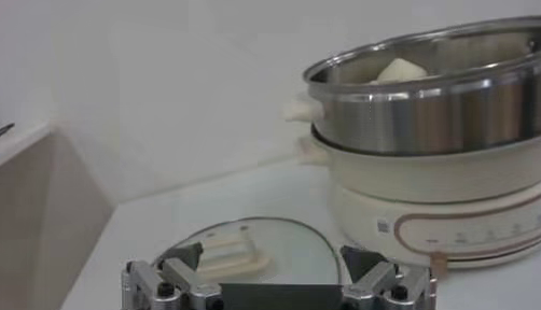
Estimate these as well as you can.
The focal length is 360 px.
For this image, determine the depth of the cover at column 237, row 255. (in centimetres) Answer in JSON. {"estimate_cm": 44.5}
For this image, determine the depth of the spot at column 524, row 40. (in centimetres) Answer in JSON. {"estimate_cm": 45.5}
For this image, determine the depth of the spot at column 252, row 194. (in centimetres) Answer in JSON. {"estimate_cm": 66.4}
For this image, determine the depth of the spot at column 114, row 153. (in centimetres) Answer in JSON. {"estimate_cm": 73.5}
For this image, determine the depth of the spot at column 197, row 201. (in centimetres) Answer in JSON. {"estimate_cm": 68.7}
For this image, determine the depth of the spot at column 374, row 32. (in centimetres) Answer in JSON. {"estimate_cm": 70.7}
